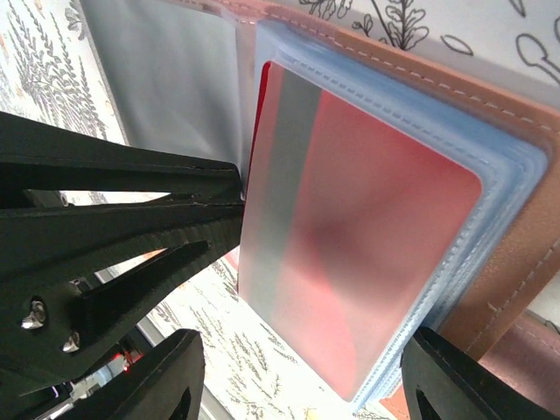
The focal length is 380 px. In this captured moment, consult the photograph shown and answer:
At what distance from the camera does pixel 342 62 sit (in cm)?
7.6

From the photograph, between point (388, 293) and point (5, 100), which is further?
point (5, 100)

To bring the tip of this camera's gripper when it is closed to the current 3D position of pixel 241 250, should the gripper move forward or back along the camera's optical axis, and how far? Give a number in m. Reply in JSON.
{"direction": "forward", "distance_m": 0.030}

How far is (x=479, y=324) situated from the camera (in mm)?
77

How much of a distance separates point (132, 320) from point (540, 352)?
4.47 inches

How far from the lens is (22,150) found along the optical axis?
0.10m

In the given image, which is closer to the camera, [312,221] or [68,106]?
[312,221]

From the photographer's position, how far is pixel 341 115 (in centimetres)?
7.4

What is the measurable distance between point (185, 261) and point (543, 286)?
9.6 cm

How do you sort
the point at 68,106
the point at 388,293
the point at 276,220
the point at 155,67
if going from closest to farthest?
1. the point at 388,293
2. the point at 276,220
3. the point at 155,67
4. the point at 68,106

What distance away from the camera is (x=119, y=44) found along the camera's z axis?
0.505 feet

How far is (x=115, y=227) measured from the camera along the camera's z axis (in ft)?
0.32

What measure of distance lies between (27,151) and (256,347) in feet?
0.45

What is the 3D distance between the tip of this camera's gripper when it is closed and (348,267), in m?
0.02

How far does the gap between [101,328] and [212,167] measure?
62 millimetres

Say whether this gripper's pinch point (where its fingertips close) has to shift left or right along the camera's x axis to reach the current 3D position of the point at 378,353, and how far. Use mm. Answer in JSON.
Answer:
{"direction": "right", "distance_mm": 18}

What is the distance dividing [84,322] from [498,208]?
0.12 meters

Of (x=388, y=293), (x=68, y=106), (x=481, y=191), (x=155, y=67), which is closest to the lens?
(x=481, y=191)

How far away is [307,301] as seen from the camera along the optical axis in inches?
4.16

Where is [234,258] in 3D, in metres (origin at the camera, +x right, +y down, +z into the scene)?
(-0.020, 0.021, 0.167)

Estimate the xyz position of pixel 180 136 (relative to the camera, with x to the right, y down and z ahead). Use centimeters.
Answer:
(-3.8, -2.8, 14.7)

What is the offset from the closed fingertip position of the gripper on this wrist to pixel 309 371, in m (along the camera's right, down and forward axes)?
(0.006, 0.035, 0.067)

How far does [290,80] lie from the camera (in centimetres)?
8.0

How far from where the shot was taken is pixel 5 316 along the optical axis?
8.7cm

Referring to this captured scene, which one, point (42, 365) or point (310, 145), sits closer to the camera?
point (310, 145)

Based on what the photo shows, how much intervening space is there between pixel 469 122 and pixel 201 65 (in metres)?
0.08

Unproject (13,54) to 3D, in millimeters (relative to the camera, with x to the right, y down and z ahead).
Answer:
(-198, -116, 289)
